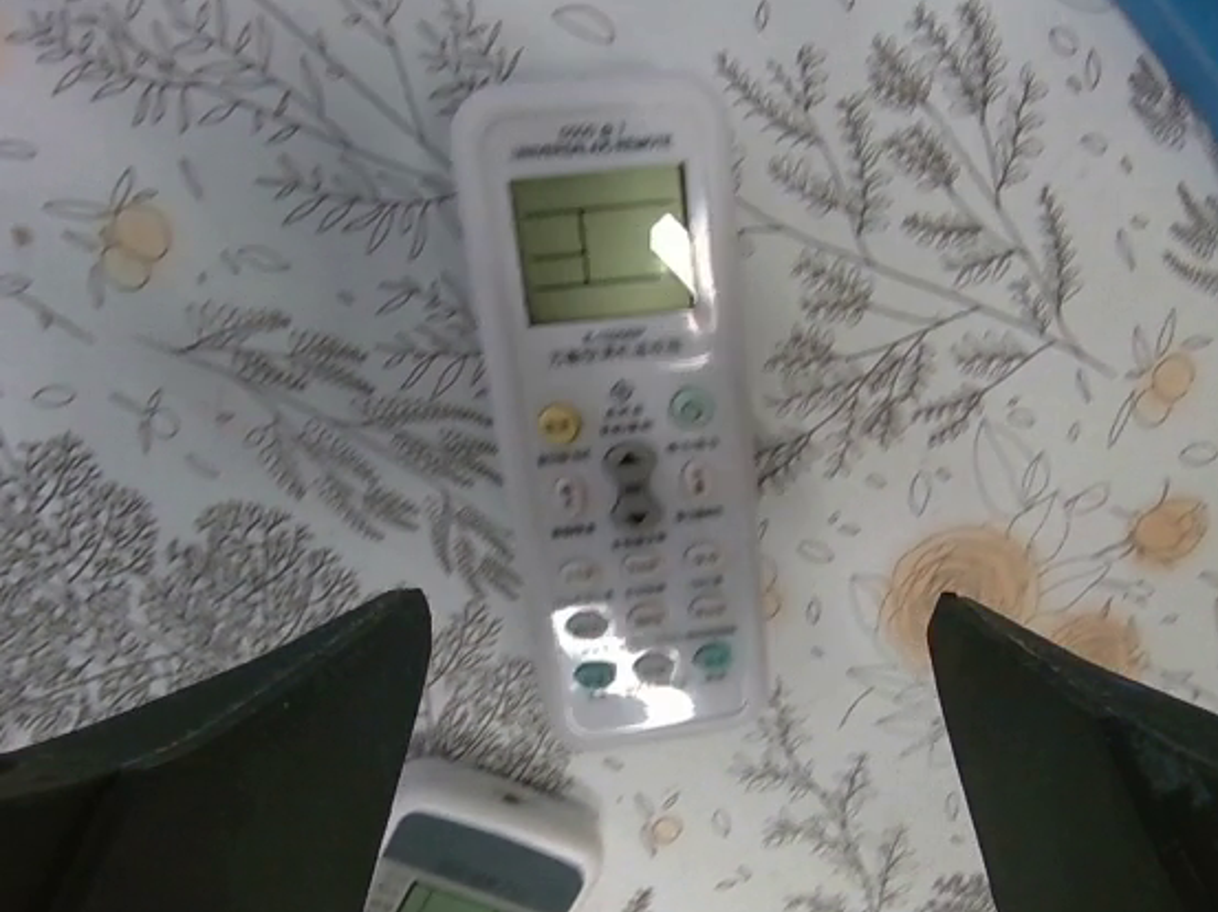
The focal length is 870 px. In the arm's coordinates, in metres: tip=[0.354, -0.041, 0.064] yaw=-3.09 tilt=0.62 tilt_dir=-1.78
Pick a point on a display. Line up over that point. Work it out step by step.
Display: at (604, 239)
Spot straight below the gripper: (659, 570)
Offset right in the picture ≈ -0.010 m
Offset up in the picture ≈ 0.064 m
Picture right, in the arm's axes = (cos(yaw), sin(yaw)) = (cos(-3.09), sin(-3.09)) = (-0.999, -0.052)
Picture up, in the arm's axes = (-sin(yaw), cos(yaw)) = (0.052, -0.999)
Move = offset right × picture right + offset up × picture up = -0.010 × (-0.999, -0.052) + 0.064 × (0.052, -0.999) = (0.013, -0.063) m
Target = tip + move = (0.354, -0.041) + (0.013, -0.063) = (0.367, -0.104) m
Length of the move = √(0.013² + (-0.063)²) = 0.064 m
Lined up to begin with (within 0.02 m)? 0.064 ≥ 0.02, so no
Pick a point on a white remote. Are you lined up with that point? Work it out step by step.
White remote: at (595, 183)
Spot straight below the gripper: (659, 570)
Offset right in the picture ≈ -0.010 m
Offset up in the picture ≈ 0.073 m
Picture right, in the arm's axes = (cos(yaw), sin(yaw)) = (cos(-3.09), sin(-3.09)) = (-0.999, -0.052)
Picture up, in the arm's axes = (-sin(yaw), cos(yaw)) = (0.052, -0.999)
Move = offset right × picture right + offset up × picture up = -0.010 × (-0.999, -0.052) + 0.073 × (0.052, -0.999) = (0.014, -0.072) m
Target = tip + move = (0.354, -0.041) + (0.014, -0.072) = (0.368, -0.113) m
Length of the move = √(0.014² + (-0.072)²) = 0.073 m
Lined up (within 0.02 m)? 0.073 ≥ 0.02, so no
